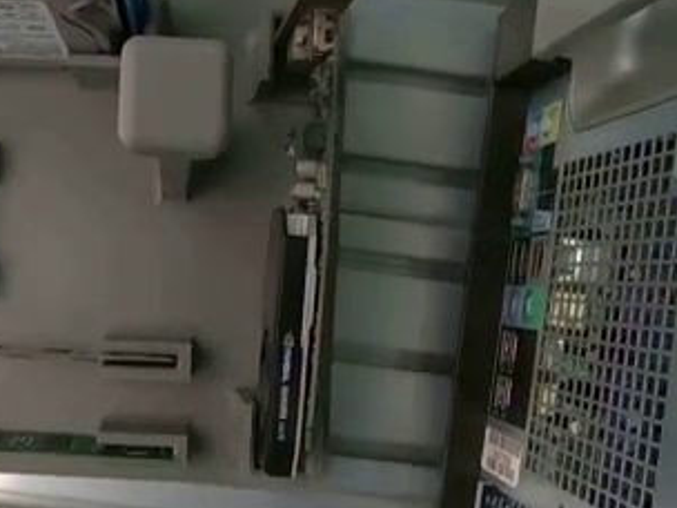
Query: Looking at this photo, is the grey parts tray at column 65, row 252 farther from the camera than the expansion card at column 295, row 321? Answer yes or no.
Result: yes
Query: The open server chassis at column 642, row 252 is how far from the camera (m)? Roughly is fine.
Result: roughly 0.27 m
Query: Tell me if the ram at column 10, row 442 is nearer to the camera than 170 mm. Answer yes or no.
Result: no
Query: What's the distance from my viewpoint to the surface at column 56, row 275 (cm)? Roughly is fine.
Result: roughly 35 cm
